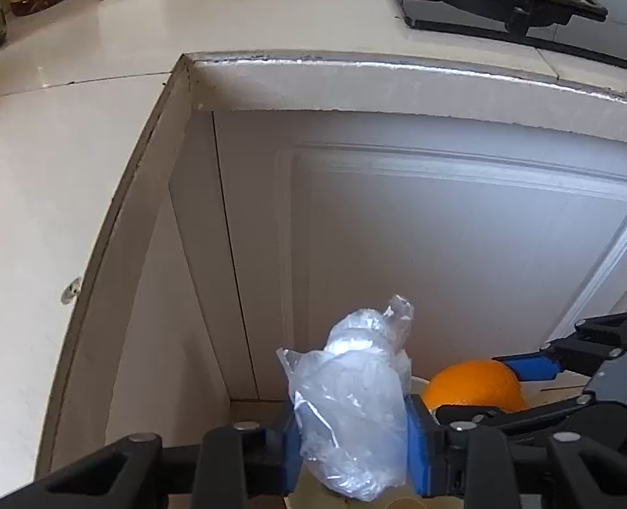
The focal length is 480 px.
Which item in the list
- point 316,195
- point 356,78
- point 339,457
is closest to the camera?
point 339,457

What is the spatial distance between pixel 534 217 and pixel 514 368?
0.301 metres

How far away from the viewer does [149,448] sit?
89 millimetres

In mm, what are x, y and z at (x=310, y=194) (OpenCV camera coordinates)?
(-3, -64, 507)

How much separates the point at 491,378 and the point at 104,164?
253 mm

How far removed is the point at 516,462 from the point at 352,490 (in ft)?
0.174

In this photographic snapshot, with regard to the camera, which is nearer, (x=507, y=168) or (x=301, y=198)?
(x=507, y=168)

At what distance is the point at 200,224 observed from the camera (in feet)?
1.788

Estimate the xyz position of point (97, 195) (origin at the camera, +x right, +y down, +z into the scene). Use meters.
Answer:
(-0.110, -0.031, 0.224)

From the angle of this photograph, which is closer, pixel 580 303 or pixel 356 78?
pixel 356 78

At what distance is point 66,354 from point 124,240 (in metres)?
0.077

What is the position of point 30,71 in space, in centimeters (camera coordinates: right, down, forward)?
(-24.0, -15.7, 32.9)

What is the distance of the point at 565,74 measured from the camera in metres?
0.342

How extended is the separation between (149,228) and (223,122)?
7.82 inches

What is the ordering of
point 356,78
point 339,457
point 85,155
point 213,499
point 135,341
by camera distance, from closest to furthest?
point 213,499 < point 339,457 < point 85,155 < point 356,78 < point 135,341

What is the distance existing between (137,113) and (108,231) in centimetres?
9.7

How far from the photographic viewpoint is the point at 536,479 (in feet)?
0.269

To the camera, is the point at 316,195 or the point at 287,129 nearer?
the point at 287,129

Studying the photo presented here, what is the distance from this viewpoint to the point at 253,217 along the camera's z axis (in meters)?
0.538

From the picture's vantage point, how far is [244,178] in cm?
49.2

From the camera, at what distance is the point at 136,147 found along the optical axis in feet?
0.826

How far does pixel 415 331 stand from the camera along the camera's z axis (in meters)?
0.711

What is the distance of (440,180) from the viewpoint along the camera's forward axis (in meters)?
0.482
